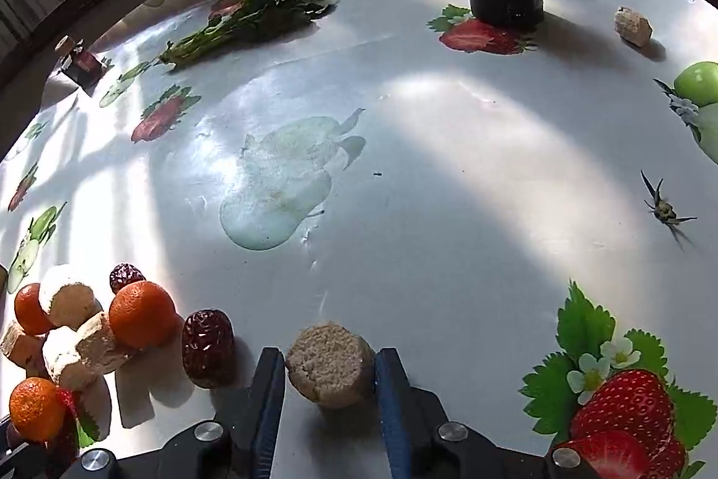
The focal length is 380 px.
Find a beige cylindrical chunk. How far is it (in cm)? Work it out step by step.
Location: (329, 372)
Opposite edges: (310, 401), (354, 334)
Span in the image = √((354 − 310)² + (401 − 334)²) = 80 px
Real span ≈ 2.6 cm
Distance = focal length × real span ÷ span in the image = 380 × 2.6 ÷ 80 = 12.3 cm
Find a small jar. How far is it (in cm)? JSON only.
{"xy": [83, 65], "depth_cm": 48.1}
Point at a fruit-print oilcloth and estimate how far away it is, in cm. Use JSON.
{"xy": [455, 181], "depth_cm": 15.7}
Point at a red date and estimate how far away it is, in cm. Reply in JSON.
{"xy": [207, 346], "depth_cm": 13.8}
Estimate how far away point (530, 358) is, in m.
0.110
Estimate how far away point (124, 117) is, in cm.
32.9
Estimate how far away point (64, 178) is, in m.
0.316
